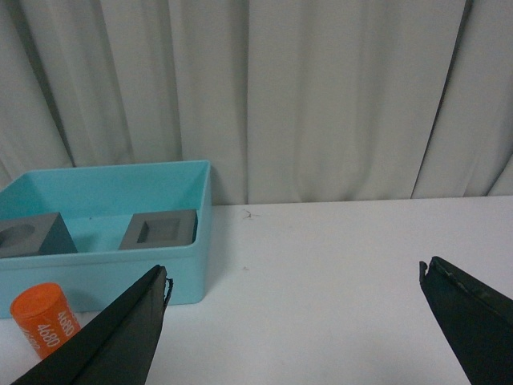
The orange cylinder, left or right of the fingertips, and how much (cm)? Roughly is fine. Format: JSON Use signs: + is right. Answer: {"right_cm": -22}
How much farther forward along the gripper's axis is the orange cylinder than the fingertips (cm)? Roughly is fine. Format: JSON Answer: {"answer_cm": 13}
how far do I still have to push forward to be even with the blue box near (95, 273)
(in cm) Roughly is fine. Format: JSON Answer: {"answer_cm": 20}
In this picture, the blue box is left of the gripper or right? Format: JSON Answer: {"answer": "left"}
